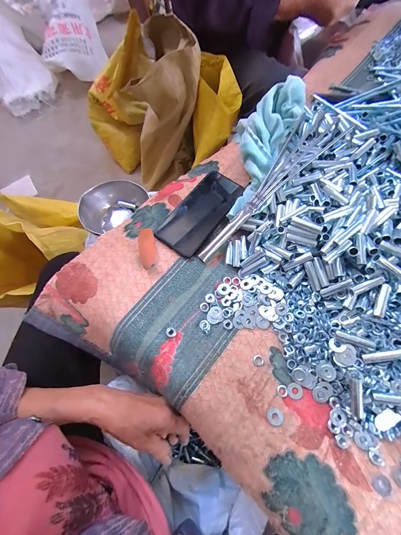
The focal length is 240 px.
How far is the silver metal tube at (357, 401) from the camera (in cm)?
27.5
